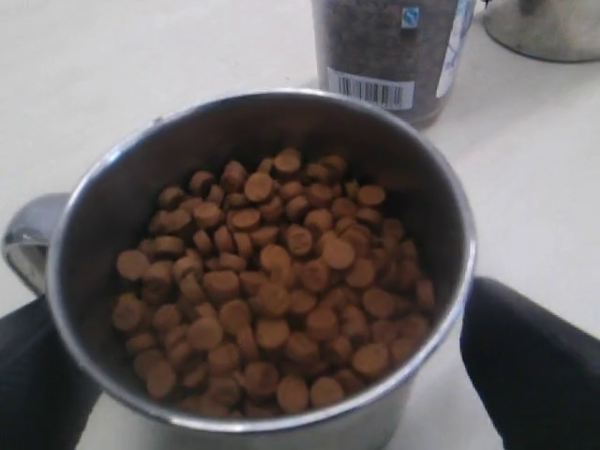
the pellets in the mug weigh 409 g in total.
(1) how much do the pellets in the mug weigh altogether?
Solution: the pellets weigh 409 g in total.
(2) Give me the range from the camera to the barcode near <370, 89>. Report lengths in centimetres.
Solution: 19.9
(3) Roughly how much farther back than the point at <562, 327> is the point at <585, 132>? Report lengths in centimetres.
Solution: 10.9
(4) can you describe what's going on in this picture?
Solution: a shiny metal mug full of small, round brown pellets is in the middle, with dark gripper fingers on either side of it. behind it there's a container with a printed label, and part of another metal object shows in the top right corner. everything is on a pale surface.
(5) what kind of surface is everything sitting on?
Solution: a plain, off-white surface
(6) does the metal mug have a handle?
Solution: yes, on its left side
